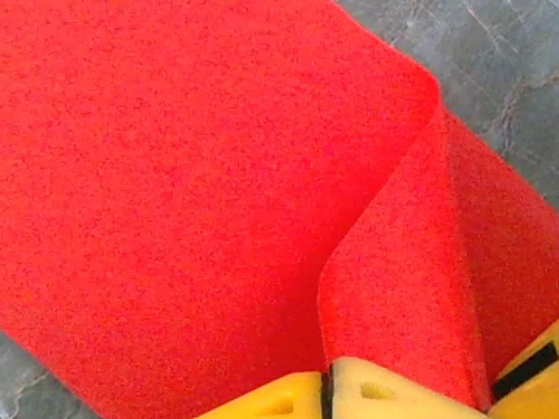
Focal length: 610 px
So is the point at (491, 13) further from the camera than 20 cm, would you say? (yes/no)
no

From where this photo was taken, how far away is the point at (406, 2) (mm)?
The camera is separated from the point at (406, 2) by 142 mm.

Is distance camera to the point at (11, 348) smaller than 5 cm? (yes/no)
no

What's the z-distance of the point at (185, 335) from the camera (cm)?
The distance from the camera to the point at (185, 335) is 11.4 cm.

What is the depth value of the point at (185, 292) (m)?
The point at (185, 292) is at a depth of 0.115 m.

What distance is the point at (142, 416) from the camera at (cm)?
Measured from the camera, the point at (142, 416) is 11.1 cm away.

